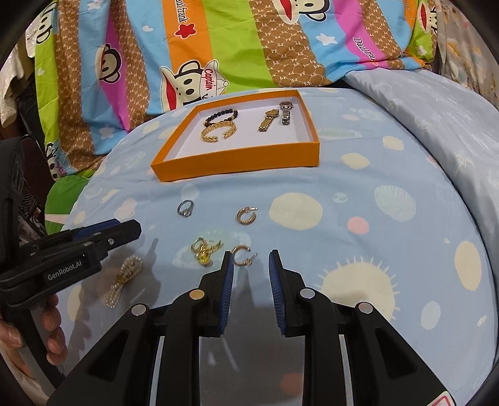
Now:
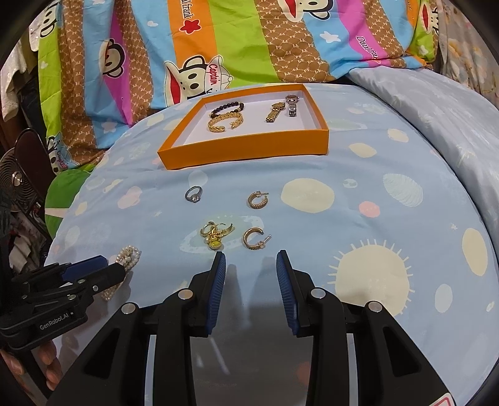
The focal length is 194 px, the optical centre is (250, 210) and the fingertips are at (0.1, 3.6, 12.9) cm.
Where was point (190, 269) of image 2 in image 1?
[184, 284]
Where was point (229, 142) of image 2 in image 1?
[220, 155]
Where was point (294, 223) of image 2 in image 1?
[281, 240]
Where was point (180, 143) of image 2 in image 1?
[172, 156]
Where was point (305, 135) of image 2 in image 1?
[296, 147]
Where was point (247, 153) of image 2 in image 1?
[238, 166]
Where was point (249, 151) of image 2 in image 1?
[241, 164]
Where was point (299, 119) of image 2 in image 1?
[292, 127]
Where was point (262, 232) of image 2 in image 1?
[249, 249]
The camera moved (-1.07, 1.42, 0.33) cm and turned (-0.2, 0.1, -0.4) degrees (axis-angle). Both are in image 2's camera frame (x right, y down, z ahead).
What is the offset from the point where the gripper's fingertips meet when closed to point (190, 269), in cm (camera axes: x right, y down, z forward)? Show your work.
Match in image 1: (184, 284)
Lens distortion: too large to triangulate
Estimated depth ≈ 14.7 cm
Right of the camera ≈ -4.9 cm
Down from the camera ≈ 4.8 cm
Offset = (right, down, depth) - fingertips = (-4.9, 4.8, 14.7) - (0.1, 3.6, 12.9) = (-5.0, 1.2, 1.8) cm
Between the fingers? maybe
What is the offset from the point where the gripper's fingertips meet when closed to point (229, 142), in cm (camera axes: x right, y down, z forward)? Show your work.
Match in image 1: (220, 155)
Lens distortion: too large to triangulate
Estimated depth ≈ 20.2 cm
Right of the camera ≈ -2.4 cm
Down from the camera ≈ -7.4 cm
Offset = (right, down, depth) - fingertips = (-2.4, -7.4, 20.2) - (0.1, 3.6, 12.9) = (-2.5, -11.0, 7.3) cm
Between the fingers? no
